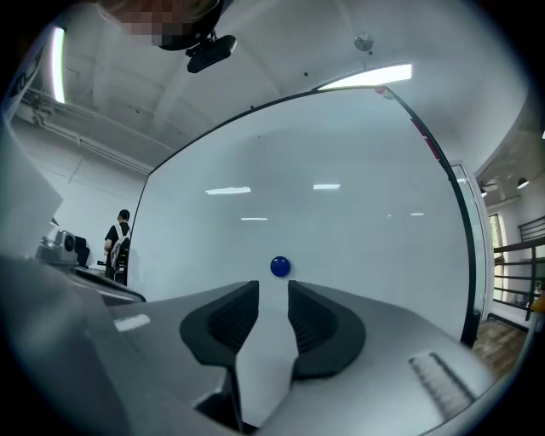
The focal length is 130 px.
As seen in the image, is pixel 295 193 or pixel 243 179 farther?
pixel 243 179

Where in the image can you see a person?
(116, 243)

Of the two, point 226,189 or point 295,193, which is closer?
point 295,193

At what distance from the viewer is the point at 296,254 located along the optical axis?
18.0 centimetres

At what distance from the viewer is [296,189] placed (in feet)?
0.69

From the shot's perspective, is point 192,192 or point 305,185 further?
point 192,192

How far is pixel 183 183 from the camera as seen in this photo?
35.8 cm

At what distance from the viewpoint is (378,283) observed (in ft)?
0.42

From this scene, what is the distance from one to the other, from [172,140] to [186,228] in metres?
3.66

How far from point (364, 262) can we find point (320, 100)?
1.257 ft

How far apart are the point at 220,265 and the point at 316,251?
0.559ft

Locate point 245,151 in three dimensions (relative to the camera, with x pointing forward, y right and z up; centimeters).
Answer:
(28.7, -6.5, 15.7)

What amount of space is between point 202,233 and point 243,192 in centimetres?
13.0

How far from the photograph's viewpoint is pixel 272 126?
0.925 feet

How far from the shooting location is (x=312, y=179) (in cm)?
20.5

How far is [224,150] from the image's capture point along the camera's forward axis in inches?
12.70

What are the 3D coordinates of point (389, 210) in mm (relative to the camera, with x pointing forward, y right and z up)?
(148, 168, 8)

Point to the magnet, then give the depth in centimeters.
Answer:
[279, 266], 18.1 centimeters

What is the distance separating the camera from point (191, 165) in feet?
1.23
